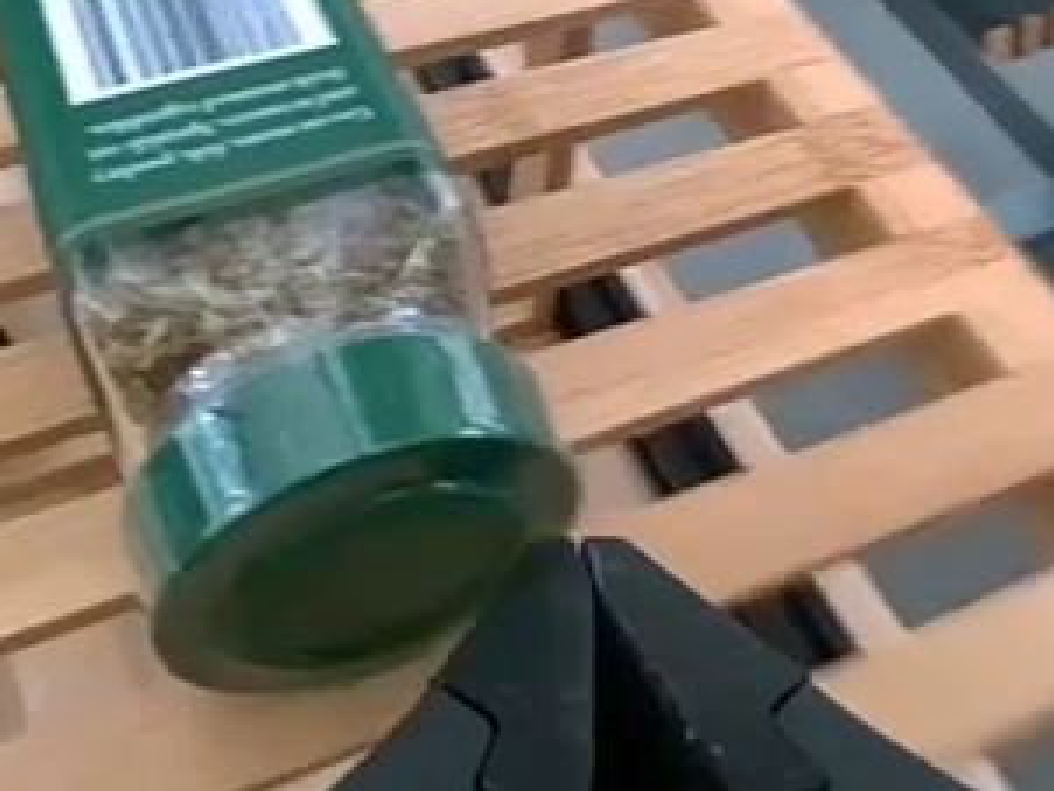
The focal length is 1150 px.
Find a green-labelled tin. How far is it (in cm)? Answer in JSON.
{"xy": [348, 484], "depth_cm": 11.2}
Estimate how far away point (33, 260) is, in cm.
16.7
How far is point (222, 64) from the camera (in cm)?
14.7
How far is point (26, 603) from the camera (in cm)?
13.6
